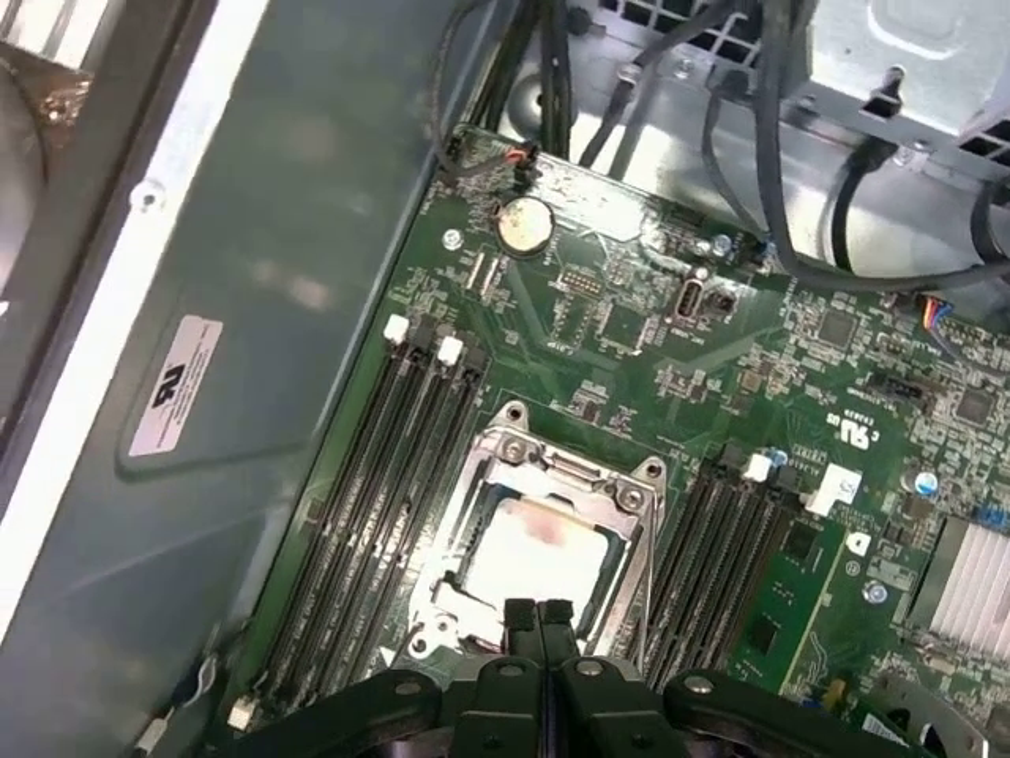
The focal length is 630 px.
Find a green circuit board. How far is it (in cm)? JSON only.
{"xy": [777, 370], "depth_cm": 23.3}
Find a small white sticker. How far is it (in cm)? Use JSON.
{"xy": [160, 430], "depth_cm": 12.8}
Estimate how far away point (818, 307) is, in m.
0.233
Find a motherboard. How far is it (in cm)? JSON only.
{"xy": [605, 414], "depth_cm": 23.4}
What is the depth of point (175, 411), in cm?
13.1
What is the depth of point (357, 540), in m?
0.234
